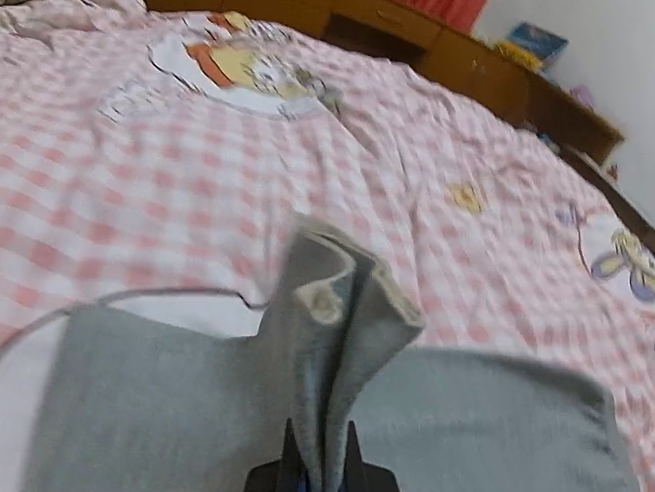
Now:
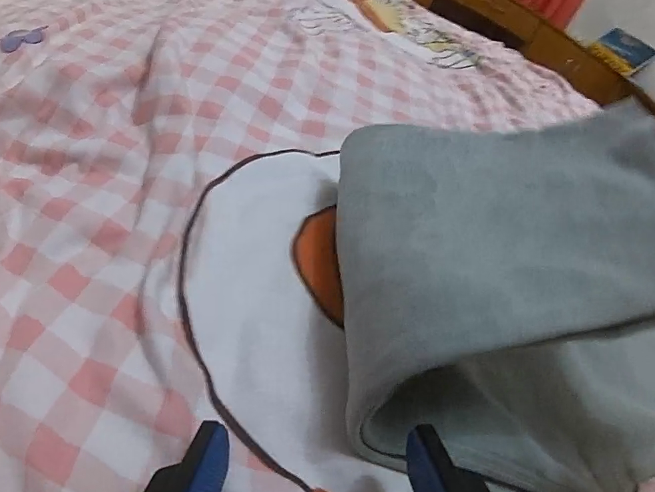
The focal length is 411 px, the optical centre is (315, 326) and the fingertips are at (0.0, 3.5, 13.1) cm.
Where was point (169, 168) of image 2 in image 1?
out of view
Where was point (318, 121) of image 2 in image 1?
[98, 257]
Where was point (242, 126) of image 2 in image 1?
[11, 292]
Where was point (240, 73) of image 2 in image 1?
[16, 218]
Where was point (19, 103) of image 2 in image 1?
out of view
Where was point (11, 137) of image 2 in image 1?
out of view
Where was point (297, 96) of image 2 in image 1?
[77, 229]
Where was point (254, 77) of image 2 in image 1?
[29, 220]
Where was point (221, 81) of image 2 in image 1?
out of view
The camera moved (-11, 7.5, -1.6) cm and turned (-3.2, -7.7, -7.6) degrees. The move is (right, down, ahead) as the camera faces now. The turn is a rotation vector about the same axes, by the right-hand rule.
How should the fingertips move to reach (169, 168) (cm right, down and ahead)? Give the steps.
Match in image 1: out of view, so can't triangulate
Depth: about 19.5 cm
Right of the camera: about -7.7 cm
Down from the camera: about -8.3 cm
From the fingertips = (right, down, depth) - fingertips = (-7.7, -8.3, 19.5) - (0.0, 3.5, 13.1) = (-7.7, -11.8, 6.4) cm
Between the fingers? no
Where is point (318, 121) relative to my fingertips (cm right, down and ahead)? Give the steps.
Match in image 1: (98, 257)
Lens distortion: too large to triangulate
Depth: about 28.2 cm
Right of the camera: about 0.3 cm
Down from the camera: about -15.5 cm
From the fingertips = (right, down, depth) - fingertips = (0.3, -15.5, 28.2) - (0.0, 3.5, 13.1) = (0.3, -19.0, 15.1) cm
Between the fingers? no
